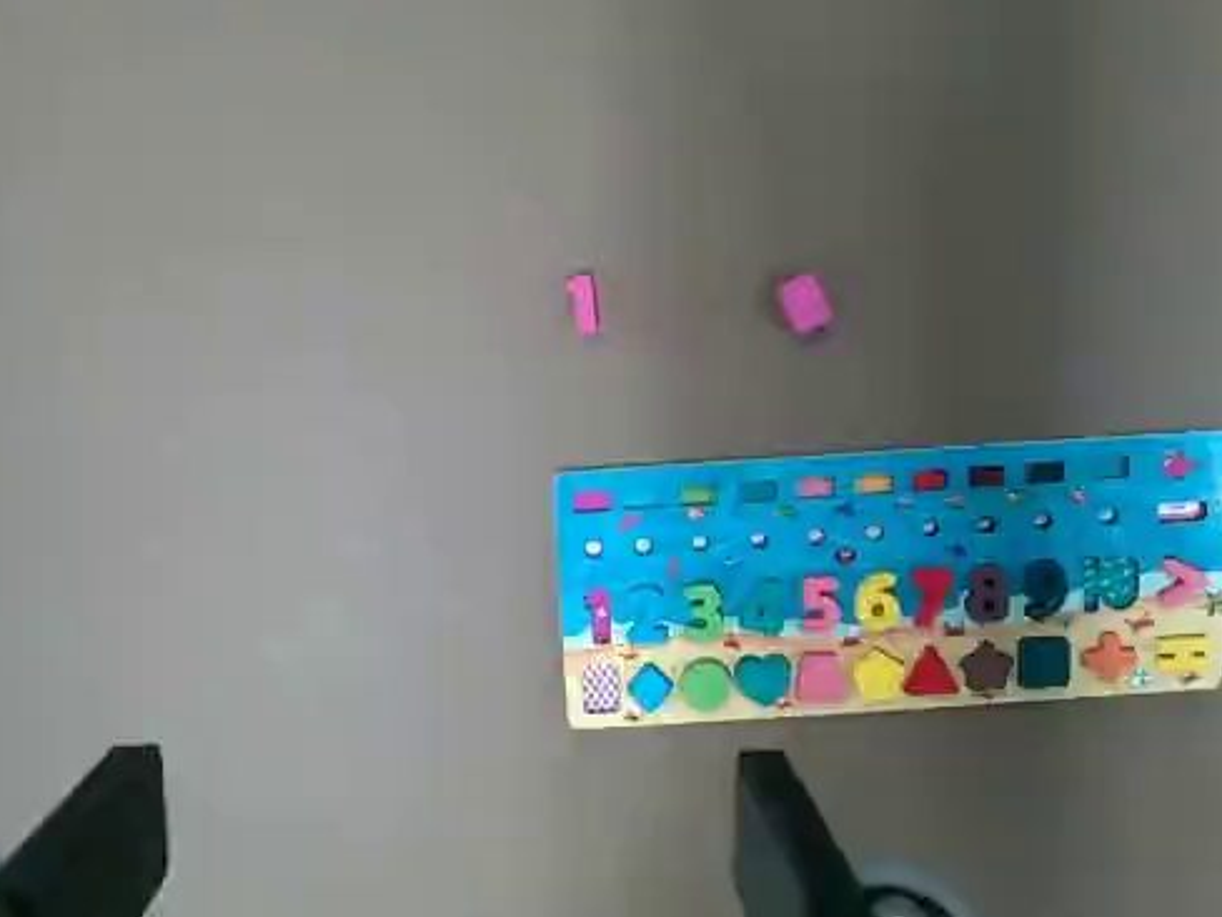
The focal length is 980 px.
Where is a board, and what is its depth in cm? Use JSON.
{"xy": [835, 585], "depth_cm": 65.0}
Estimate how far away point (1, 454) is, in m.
0.653
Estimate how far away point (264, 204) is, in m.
0.629
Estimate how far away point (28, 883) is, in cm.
10.8
